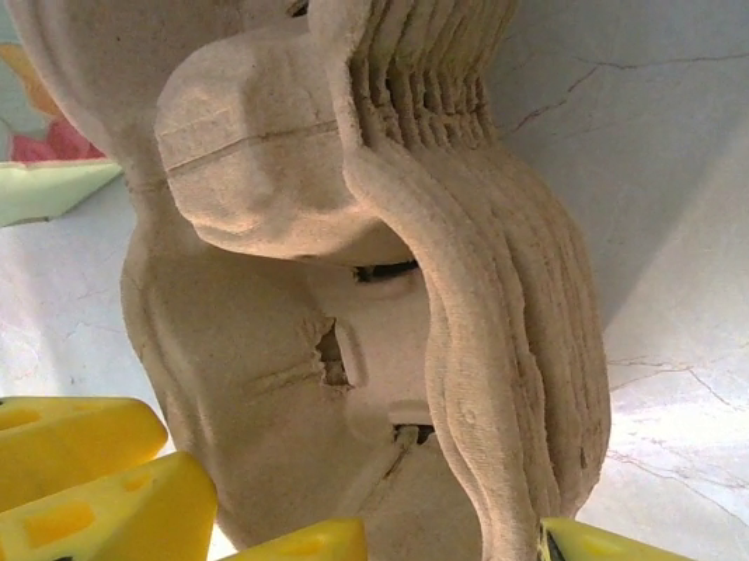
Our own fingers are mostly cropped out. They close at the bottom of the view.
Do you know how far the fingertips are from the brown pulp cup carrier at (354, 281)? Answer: 3.2 inches.
